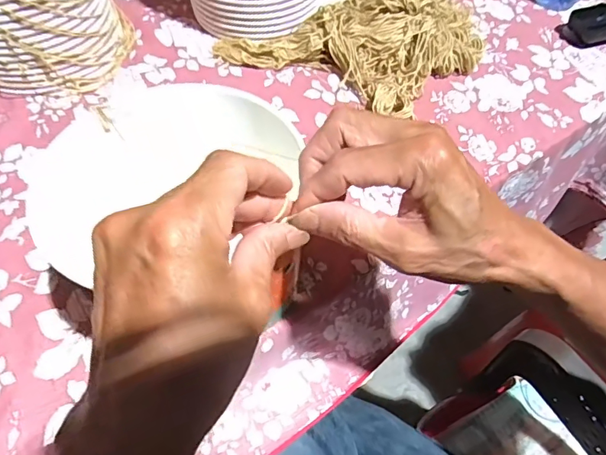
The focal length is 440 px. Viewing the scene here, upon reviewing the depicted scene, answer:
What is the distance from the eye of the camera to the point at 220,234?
191mm

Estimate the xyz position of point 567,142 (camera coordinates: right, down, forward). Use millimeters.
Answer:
(314, -101, 493)

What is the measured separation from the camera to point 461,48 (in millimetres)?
520

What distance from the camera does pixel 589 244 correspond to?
0.85 m

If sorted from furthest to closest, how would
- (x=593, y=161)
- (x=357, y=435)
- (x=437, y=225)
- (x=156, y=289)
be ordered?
(x=593, y=161) > (x=357, y=435) > (x=437, y=225) > (x=156, y=289)

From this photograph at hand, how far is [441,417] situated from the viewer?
1.990ft

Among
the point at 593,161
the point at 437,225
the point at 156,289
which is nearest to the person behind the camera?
the point at 156,289

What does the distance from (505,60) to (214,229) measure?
20.14 inches

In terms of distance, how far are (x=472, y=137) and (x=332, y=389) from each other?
319 mm

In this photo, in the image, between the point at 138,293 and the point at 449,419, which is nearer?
the point at 138,293

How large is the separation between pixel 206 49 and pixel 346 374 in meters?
0.42

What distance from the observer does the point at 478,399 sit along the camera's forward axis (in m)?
0.60

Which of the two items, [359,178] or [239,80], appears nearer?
[359,178]

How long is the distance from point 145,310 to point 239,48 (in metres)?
0.46

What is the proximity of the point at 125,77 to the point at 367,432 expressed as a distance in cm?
49.8

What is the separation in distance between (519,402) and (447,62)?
466mm

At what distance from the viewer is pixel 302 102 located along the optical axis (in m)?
0.53

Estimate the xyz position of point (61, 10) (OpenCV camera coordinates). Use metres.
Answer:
(-0.231, -0.210, 0.509)

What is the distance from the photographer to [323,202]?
0.807 feet

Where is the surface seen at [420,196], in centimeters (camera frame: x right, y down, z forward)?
(6.1, -1.6, 22.3)

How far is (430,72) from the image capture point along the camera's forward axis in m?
0.52

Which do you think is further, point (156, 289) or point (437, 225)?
point (437, 225)

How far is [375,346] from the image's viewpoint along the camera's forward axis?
506 mm
